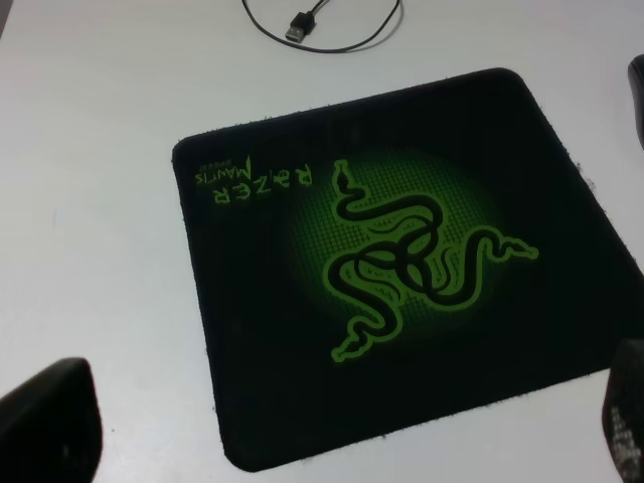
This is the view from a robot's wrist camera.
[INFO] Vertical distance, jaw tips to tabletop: 23.2 centimeters
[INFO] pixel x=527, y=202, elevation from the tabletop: 0.0 centimeters
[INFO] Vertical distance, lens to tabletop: 35.4 centimeters
